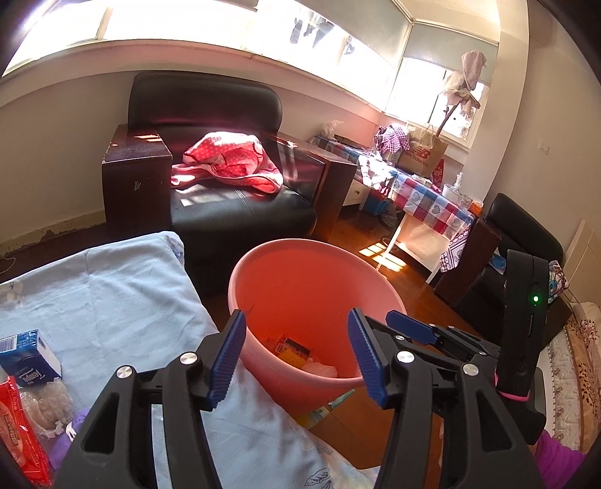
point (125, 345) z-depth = 0.176 metres
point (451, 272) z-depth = 1.166 metres
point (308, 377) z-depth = 0.176 metres
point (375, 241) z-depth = 1.639 metres
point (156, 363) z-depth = 0.177 metres
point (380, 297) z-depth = 0.322 metres
